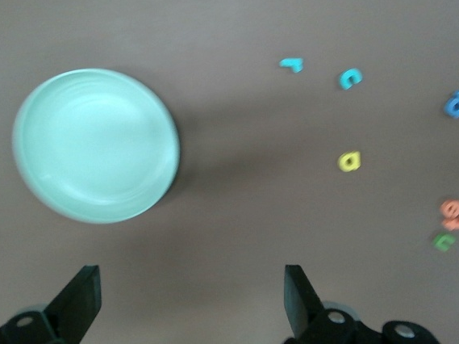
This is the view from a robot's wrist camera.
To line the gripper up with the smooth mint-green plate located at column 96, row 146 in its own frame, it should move 142 mm to the left and 50 mm up.
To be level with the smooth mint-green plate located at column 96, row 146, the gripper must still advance 247 mm.
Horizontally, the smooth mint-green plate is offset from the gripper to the left.
